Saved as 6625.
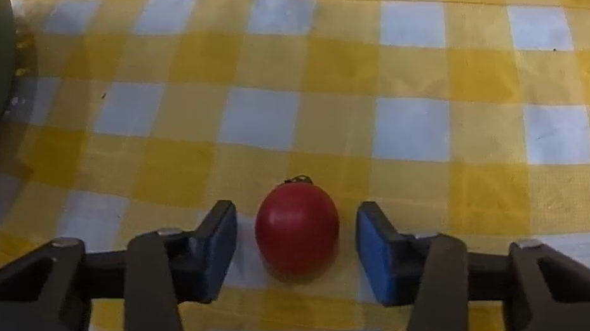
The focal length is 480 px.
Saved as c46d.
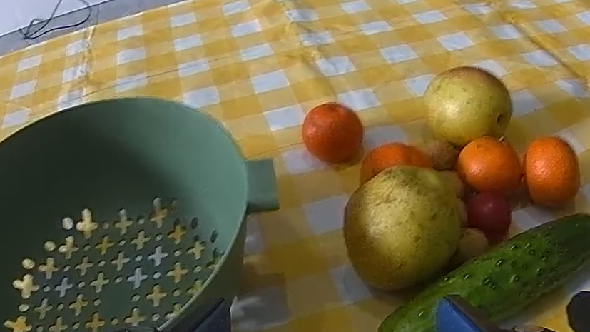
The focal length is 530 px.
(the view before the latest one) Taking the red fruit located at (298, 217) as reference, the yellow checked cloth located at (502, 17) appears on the right side in the photo.
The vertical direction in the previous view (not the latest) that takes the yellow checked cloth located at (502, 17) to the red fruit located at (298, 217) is down.
